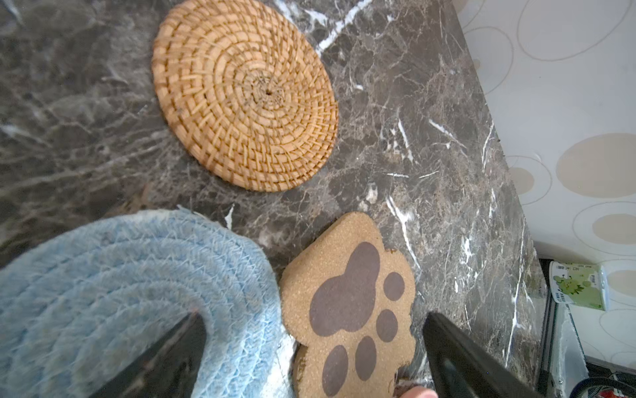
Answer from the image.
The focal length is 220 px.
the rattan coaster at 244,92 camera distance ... 4.8in.
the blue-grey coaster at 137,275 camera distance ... 3.5in.
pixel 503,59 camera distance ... 14.3in.
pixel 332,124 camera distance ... 6.1in.
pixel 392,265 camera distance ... 6.8in.
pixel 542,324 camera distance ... 15.0in.
